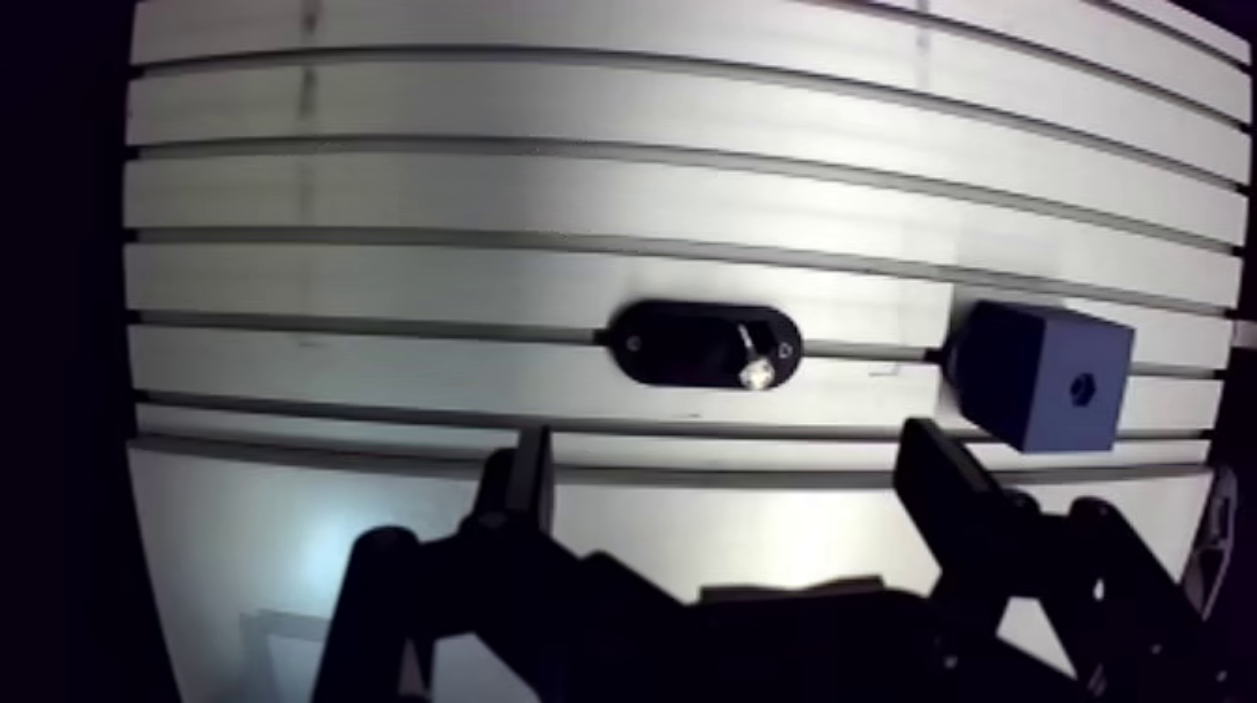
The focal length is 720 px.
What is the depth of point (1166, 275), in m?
0.395
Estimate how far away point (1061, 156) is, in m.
0.374
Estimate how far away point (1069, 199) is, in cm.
38.0
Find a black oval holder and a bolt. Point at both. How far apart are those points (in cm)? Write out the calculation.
Black oval holder: at (706, 343), depth ~ 37.5 cm
Bolt: at (756, 374), depth ~ 36.9 cm
Gap across the image ~ 3.1 cm
Depth gap = 37.5 - 36.9 = 0.6 cm
Straight-line distance = sqrt(gap across the image**2 + depth gap**2) = sqrt(3.1**2 + 0.6**2) = 3.2 cm
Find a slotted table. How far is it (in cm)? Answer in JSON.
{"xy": [468, 186], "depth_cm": 36.5}
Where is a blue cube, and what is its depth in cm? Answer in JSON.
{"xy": [1039, 374], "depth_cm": 33.1}
